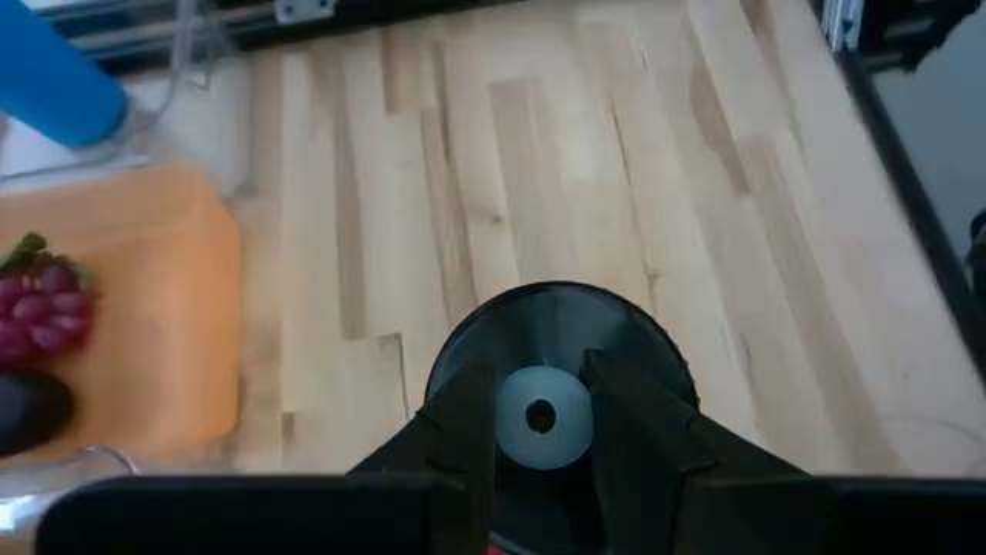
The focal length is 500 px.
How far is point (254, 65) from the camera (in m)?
0.439
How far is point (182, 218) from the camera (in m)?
0.381
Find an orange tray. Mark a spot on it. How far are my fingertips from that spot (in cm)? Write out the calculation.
Where the fingertips would meet: at (543, 369), depth ~ 11.0 cm
Orange tray: at (142, 224), depth ~ 38.4 cm
Forward = object depth - fingertip depth = 38.4 - 11.0 = 27.4 cm
Right of the fingertips ~ -28.6 cm
Down from the fingertips ~ -6.4 cm
Straight-line distance = sqrt(forward**2 + right**2 + down**2) = sqrt(27.4**2 + (-28.6)**2 + (-6.4)**2) = 40.1 cm
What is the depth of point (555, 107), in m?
0.400
